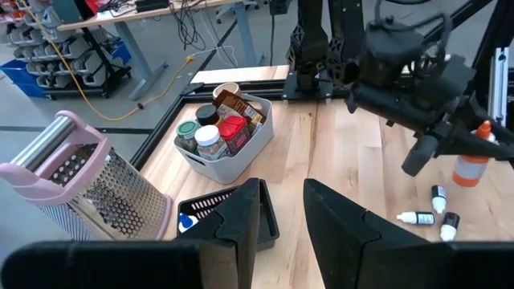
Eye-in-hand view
If the red can at (234, 132) is towed to the right on screen, is it being pulled toward the small vial at (418, 217)?
Yes
Between the claim that the cap at (207, 116) is further left than the small vial at (418, 217) and the claim that the small vial at (418, 217) is further left than the cap at (207, 116), which is correct, the second claim or the first claim?
The first claim
A scanner reads this picture one horizontal line at a time, beginning with the bottom line. Which of the small vial at (418, 217) or the red can at (234, 132) does it reach first?
The small vial
